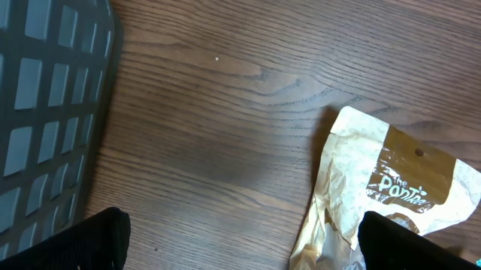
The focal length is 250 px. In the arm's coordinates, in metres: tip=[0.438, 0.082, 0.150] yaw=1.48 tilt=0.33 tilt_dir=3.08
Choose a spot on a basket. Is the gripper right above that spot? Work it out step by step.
Basket: at (45, 112)
Spot straight below the gripper: (242, 149)
Offset right in the image: about -0.123 m
Offset up in the image: about 0.040 m
Image right, in the arm's axes = (cos(yaw), sin(yaw)) = (cos(1.48), sin(1.48)) = (0.091, 0.996)
Image up, in the arm's axes = (-sin(yaw), cos(yaw)) = (-0.996, 0.091)
Move = offset right * image right + offset up * image up = -0.123 * (0.091, 0.996) + 0.040 * (-0.996, 0.091) = (-0.051, -0.119) m
Target = tip + move = (0.438, 0.082) + (-0.051, -0.119) = (0.387, -0.037) m
Length of the move = sqrt((-0.051)^2 + (-0.119)^2) = 0.129 m
Lined up (within 0.02 m)? 0.129 >= 0.02, so no
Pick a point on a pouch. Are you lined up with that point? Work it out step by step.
Pouch: at (391, 180)
Spot straight below the gripper: (242, 149)
Offset right in the image: about 0.123 m
Offset up in the image: about -0.015 m
Image right, in the arm's axes = (cos(yaw), sin(yaw)) = (cos(1.48), sin(1.48)) = (0.091, 0.996)
Image up, in the arm's axes = (-sin(yaw), cos(yaw)) = (-0.996, 0.091)
Move = offset right * image right + offset up * image up = 0.123 * (0.091, 0.996) + (-0.015) * (-0.996, 0.091) = (0.026, 0.121) m
Target = tip + move = (0.438, 0.082) + (0.026, 0.121) = (0.464, 0.203) m
Length of the move = sqrt(0.026^2 + 0.121^2) = 0.124 m
Lined up (within 0.02 m)? 0.124 >= 0.02, so no
